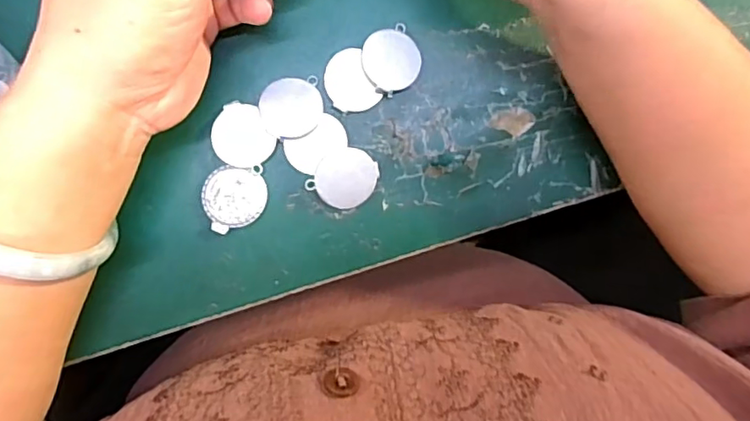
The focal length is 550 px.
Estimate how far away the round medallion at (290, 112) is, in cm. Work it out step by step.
Opposite edges: (258, 108), (324, 108)
Real size ≈ 3.1 cm
Size in pixels = 324 − 258 = 66 px
Distance = focal length × real size ÷ size in pixels = 550 × 3.1 ÷ 66 = 25.8 cm
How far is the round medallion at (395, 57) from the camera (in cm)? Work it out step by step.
Opposite edges: (391, 28), (391, 94)
Real size ≈ 3.2 cm
Size in pixels = 94 − 28 = 66 px
Distance = focal length × real size ÷ size in pixels = 550 × 3.2 ÷ 66 = 26.7 cm
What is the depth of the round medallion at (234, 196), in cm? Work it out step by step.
Opposite edges: (225, 166), (225, 234)
Real size ≈ 3.2 cm
Size in pixels = 234 − 166 = 68 px
Distance = focal length × real size ÷ size in pixels = 550 × 3.2 ÷ 68 = 25.9 cm
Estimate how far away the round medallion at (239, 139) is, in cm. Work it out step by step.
Opposite edges: (243, 103), (243, 169)
Real size ≈ 3.1 cm
Size in pixels = 169 − 103 = 66 px
Distance = focal length × real size ÷ size in pixels = 550 × 3.1 ÷ 66 = 25.8 cm
